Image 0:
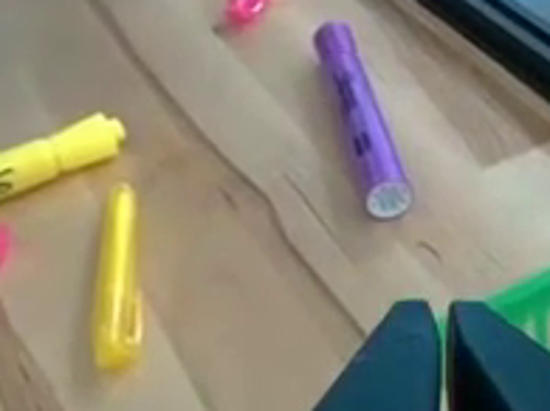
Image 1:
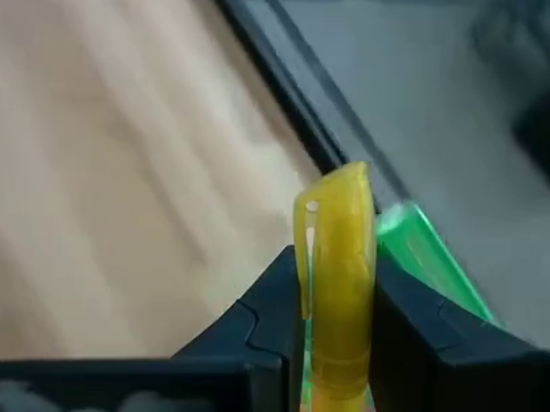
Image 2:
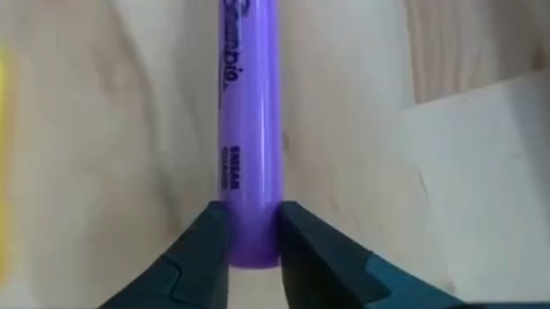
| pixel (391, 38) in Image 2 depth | 5 in. |
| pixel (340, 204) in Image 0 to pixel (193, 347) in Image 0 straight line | 3 in. |
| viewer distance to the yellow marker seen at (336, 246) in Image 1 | 3 in. |
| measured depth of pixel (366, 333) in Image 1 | 3 in. |
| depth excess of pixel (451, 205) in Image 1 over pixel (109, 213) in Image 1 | 61 in. |
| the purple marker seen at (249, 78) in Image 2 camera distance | 4 in. |
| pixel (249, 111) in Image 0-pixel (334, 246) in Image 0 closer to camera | Pixel (334, 246) in Image 0. |
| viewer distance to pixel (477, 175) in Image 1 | 79 in. |
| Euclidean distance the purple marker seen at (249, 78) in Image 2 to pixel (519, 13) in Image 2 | 3 in. |
